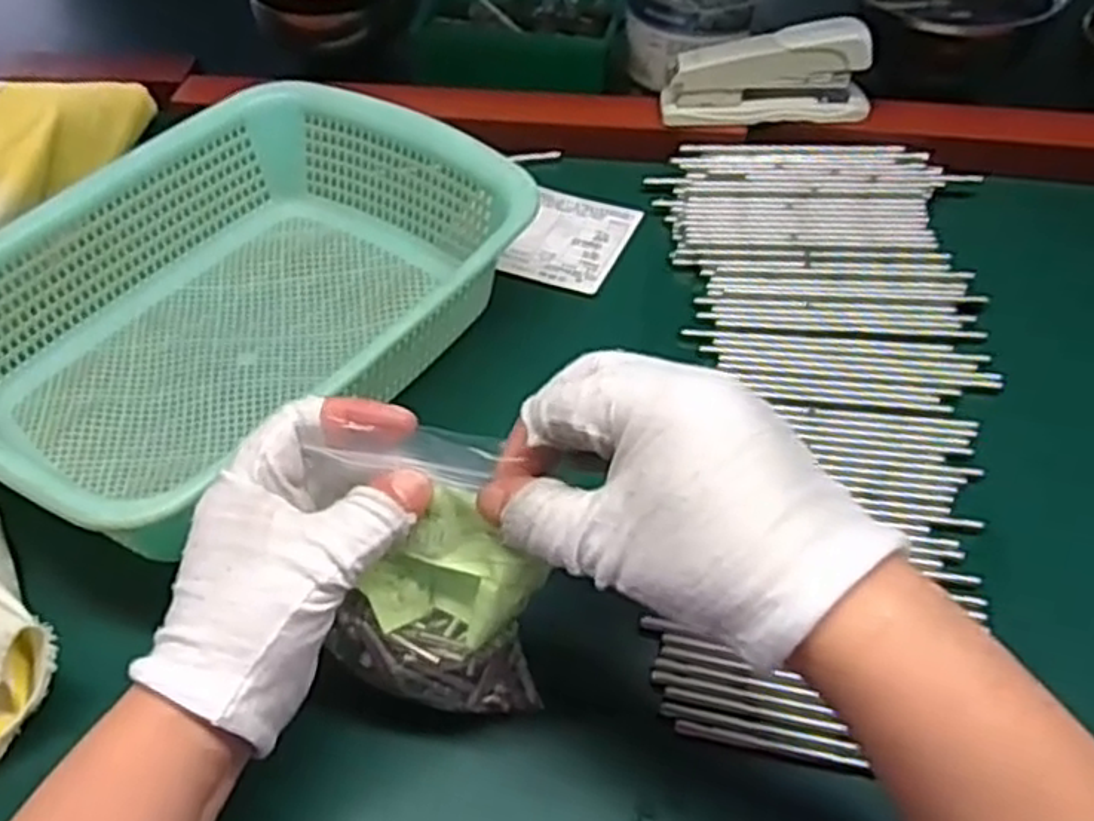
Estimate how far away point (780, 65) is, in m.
0.584
